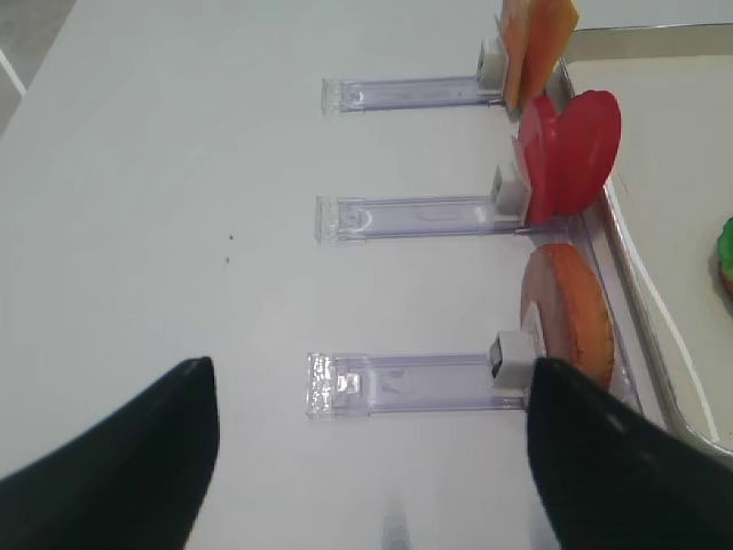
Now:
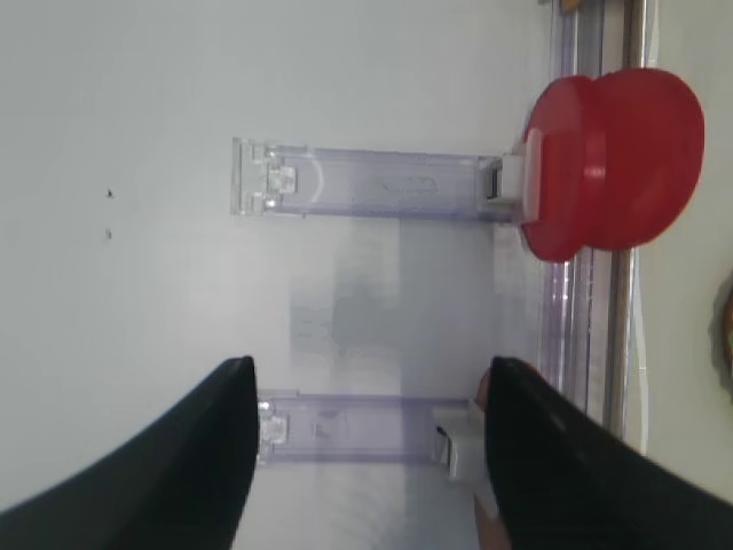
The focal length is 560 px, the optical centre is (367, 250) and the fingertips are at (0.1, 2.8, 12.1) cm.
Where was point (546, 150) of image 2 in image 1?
[528, 157]
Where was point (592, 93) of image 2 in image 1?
[547, 106]
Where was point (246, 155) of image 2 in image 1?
[325, 205]
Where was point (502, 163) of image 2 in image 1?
[499, 167]
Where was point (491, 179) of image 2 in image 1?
[496, 187]
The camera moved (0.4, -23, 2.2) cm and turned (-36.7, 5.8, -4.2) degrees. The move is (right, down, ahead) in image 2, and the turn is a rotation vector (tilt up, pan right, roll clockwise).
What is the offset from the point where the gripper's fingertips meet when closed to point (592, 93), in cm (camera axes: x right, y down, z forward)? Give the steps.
Match in image 1: (547, 106)
Lens distortion: small
With the camera's turn undone = (547, 106) rotated by (36.7, -5.8, 4.2) degrees = (591, -401)
Shift in y = -401 - 93 = -494 px
Pixels from centre = -401 - 250 = -651 px
Depth = (focal length * move down - pixels from centre * move ahead) / shift = (560 * (-23) - (-651) * 2.2) / (-494) = (-12880 - (-1432.2)) / (-494) = -11447.8 / (-494) = 23.2 cm
Right of the camera = (x - centre x) * depth / focal length = (592 - 367) * 23.2 / 560 = 9.3 cm
Down from the camera = (y - centre y) * depth / focal length = (93 - 250) * 23.2 / 560 = -6.5 cm
From the fingertips = (right, down, depth) - fingertips = (9.3, -6.5, 23.2) - (0.1, 2.8, 12.1) = (9.2, -9.3, 11.1) cm
If I closed now, would that point be between the fingertips? no
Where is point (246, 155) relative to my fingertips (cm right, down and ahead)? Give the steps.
Match in image 1: (325, 205)
Lens distortion: small
With the camera's turn undone = (325, 205) rotated by (36.7, -5.8, 4.2) degrees = (263, -254)
Shift in y = -254 - 155 = -409 px
Pixels from centre = -254 - 250 = -504 px
Depth = (focal length * move down - pixels from centre * move ahead) / shift = (560 * (-23) - (-504) * 2.2) / (-409) = (-12880 - (-1108.8)) / (-409) = -11771.2 / (-409) = 28.8 cm
Right of the camera = (x - centre x) * depth / focal length = (246 - 367) * 28.8 / 560 = -6.2 cm
Down from the camera = (y - centre y) * depth / focal length = (155 - 250) * 28.8 / 560 = -4.9 cm
From the fingertips = (right, down, depth) - fingertips = (-6.2, -4.9, 28.8) - (0.1, 2.8, 12.1) = (-6.3, -7.7, 16.7) cm
If I closed now, would that point be between the fingertips? no
